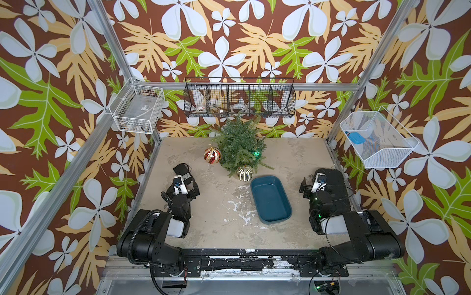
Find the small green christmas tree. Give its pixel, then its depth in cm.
(241, 145), 83.1 cm
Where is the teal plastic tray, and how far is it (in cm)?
(271, 201), 94.7 cm
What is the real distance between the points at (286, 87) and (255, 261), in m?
0.849
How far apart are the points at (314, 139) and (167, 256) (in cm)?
112.4
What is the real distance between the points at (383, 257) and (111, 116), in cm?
101.6
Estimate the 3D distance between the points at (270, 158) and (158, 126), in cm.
76.3
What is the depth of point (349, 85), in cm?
96.5
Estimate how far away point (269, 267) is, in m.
0.769
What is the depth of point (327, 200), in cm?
69.4
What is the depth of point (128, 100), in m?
0.881
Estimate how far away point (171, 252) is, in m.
0.610
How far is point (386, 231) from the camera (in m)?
0.466
